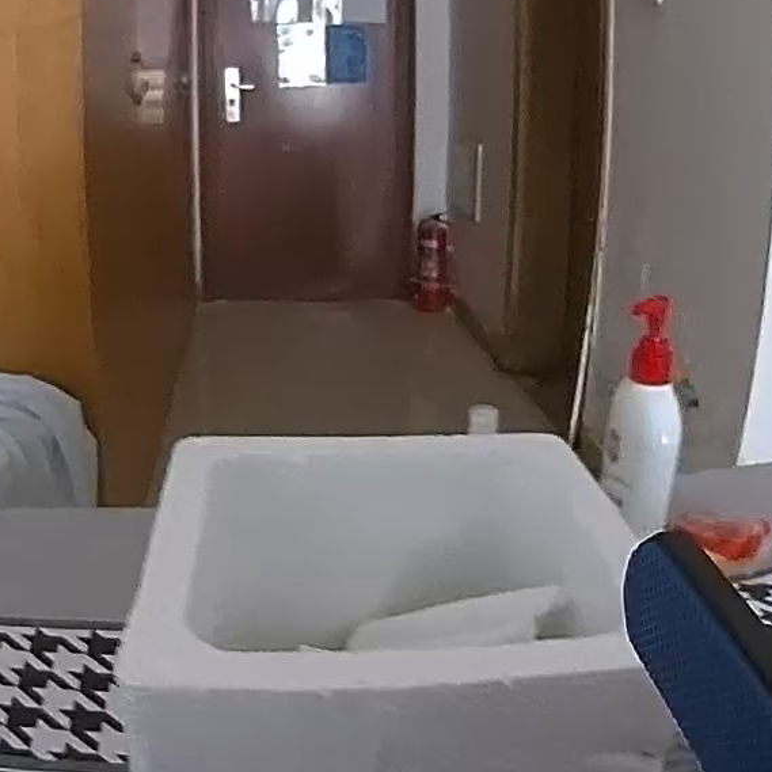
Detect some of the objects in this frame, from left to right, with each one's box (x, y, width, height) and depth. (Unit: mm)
1. red fire extinguisher: [414, 216, 38, 96]; 3879 mm
2. white pump bottle: [600, 296, 82, 243]; 468 mm

